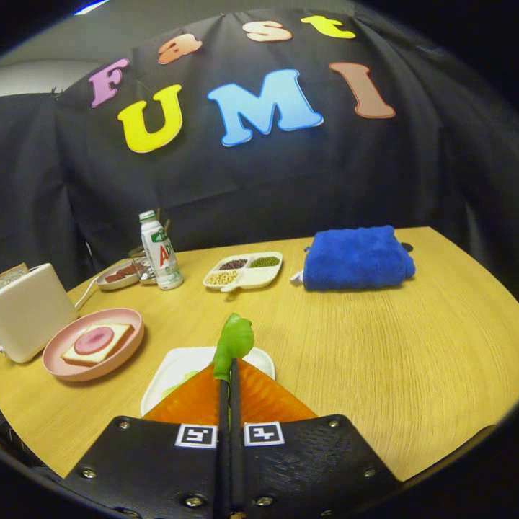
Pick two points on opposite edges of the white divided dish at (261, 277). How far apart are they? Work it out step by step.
Actual span ≈ 17.0 cm
Opposite edges: (204, 277), (281, 267)
Span in the image = sqrt((281 - 204)^2 + (277 - 267)^2) = 78 px
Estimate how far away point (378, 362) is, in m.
0.195
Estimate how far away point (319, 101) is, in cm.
53.7
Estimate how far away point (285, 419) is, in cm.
7.6
